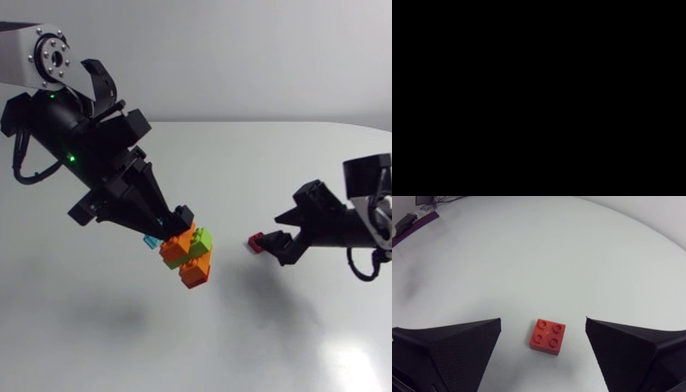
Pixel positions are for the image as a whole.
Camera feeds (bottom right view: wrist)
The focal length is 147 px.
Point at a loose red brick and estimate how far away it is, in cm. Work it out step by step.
Position in the image: (548, 335)
Edge pixels: (532, 332), (562, 340)
Span in pixels = √((562 - 532)² + (340 - 332)²) = 31 px
Real span ≈ 3.2 cm
Distance from the camera = focal length × real span / span in pixels = 147 × 3.2 / 31 = 15.2 cm
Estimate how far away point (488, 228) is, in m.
0.350
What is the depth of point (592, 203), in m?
0.500
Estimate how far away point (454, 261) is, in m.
0.259
